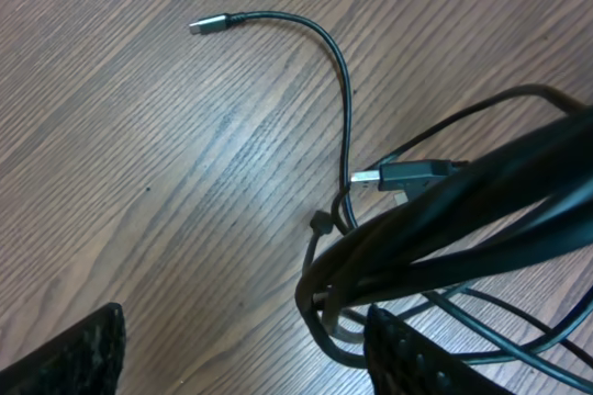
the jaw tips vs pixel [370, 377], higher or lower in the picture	higher
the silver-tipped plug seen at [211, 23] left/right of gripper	left
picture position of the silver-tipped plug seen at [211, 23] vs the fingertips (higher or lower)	higher
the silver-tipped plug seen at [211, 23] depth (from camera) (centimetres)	27.8
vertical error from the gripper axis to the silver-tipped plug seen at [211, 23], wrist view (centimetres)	up: 7.2
